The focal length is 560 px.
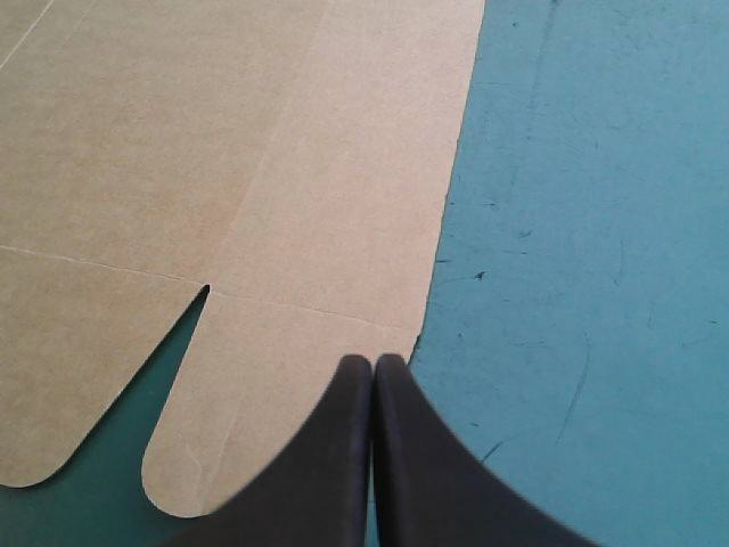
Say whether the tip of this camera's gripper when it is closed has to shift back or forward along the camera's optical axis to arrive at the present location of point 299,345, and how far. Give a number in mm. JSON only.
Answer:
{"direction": "forward", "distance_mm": 126}

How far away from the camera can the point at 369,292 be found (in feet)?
0.858

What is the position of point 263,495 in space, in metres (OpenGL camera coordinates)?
(-0.012, -0.031, -0.070)

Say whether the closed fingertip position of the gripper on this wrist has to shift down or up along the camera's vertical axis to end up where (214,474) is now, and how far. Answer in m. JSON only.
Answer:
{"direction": "down", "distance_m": 0.057}

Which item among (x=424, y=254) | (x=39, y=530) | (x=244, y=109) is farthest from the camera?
(x=244, y=109)

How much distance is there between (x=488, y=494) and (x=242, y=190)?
243mm

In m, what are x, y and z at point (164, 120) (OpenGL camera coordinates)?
(-0.112, 0.071, -0.318)

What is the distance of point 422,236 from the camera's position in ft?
0.909

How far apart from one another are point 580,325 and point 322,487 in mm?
207

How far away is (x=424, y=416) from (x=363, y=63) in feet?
0.929

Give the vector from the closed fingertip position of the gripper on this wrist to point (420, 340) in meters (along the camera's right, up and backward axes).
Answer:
(0.024, -0.009, -0.127)

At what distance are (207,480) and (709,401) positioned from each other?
0.676 feet

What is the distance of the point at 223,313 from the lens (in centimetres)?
25.7

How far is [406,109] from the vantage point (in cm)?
32.0

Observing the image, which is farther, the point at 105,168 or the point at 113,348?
the point at 105,168

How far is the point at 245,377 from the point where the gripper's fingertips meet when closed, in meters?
0.132

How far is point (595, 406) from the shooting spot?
23.4cm

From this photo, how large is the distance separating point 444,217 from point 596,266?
75 mm

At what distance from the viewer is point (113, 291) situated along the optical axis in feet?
0.866

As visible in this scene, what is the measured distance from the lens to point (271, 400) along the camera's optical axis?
23.7 cm

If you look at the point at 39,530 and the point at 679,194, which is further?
the point at 679,194

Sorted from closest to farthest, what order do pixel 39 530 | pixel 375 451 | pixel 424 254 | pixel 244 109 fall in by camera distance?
1. pixel 375 451
2. pixel 39 530
3. pixel 424 254
4. pixel 244 109

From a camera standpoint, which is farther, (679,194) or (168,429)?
(679,194)

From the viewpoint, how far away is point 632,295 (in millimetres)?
260

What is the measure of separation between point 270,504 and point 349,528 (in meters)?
0.011

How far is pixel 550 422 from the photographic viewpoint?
0.758ft

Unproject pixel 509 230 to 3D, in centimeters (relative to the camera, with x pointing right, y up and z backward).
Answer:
(7.2, 0.8, -27.8)
